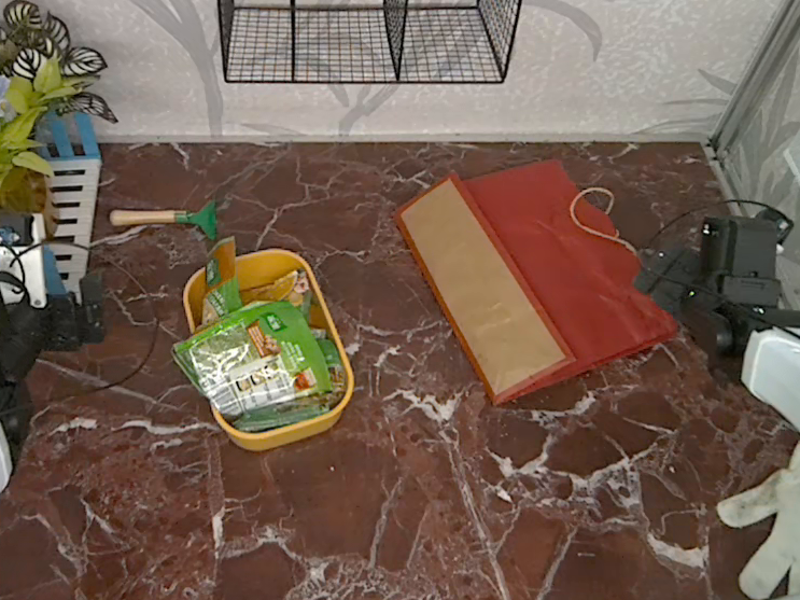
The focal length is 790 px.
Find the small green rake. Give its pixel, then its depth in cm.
(208, 220), 116.1 cm
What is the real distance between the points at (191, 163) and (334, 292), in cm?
32.0
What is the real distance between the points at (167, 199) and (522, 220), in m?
0.509
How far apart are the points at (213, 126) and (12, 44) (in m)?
0.379
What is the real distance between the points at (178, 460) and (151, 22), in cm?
59.2
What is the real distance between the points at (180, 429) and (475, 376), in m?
0.363
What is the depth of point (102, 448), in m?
0.922
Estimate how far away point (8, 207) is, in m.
1.049
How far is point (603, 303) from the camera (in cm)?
101.0
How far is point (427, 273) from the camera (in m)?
1.069
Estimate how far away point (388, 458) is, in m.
0.916
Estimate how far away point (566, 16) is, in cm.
111.7
